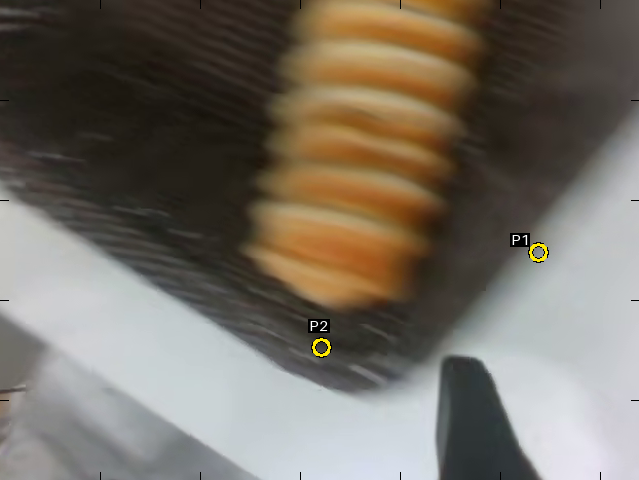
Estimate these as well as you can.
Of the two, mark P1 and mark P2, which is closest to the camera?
Mark P2.

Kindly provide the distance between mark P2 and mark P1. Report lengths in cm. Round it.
12 cm.

